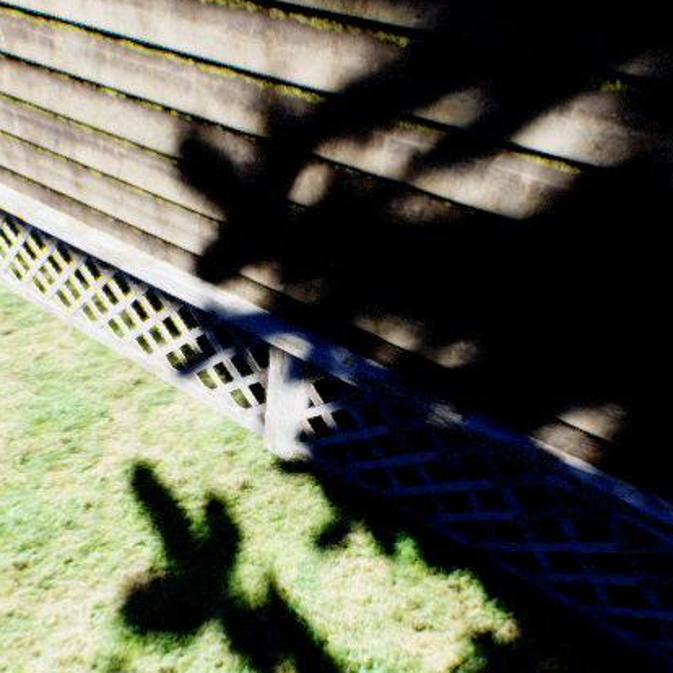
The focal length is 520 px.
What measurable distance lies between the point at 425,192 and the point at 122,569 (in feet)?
7.81

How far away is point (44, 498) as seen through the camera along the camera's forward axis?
113 inches

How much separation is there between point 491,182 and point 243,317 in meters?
1.40

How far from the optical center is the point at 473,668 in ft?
8.17

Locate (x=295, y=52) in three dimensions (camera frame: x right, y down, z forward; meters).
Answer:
(-0.17, -1.06, 2.11)

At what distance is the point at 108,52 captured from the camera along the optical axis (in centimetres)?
258

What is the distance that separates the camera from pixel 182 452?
3.30m

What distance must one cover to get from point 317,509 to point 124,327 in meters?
2.00

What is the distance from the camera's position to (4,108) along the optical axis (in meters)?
3.19

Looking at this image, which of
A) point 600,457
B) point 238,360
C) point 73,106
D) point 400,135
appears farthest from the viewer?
point 238,360

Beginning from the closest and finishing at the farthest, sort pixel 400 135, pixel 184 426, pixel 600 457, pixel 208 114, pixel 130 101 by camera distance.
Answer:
pixel 400 135 < pixel 600 457 < pixel 208 114 < pixel 130 101 < pixel 184 426

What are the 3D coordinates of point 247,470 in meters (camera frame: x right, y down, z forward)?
(-0.58, 0.88, 3.26)

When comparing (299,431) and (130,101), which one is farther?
(299,431)

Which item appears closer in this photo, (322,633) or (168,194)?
(322,633)

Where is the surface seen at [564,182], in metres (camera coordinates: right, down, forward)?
(0.74, -0.49, 1.84)

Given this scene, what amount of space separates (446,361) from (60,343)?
10.2ft

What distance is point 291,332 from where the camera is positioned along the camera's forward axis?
106 inches

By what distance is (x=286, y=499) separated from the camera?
10.3 ft

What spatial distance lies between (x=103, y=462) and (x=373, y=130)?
2.49m

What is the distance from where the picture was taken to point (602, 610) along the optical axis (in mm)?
2681

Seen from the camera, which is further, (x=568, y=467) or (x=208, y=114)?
(x=208, y=114)

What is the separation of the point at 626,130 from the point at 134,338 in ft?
10.6

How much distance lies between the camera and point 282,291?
270 cm
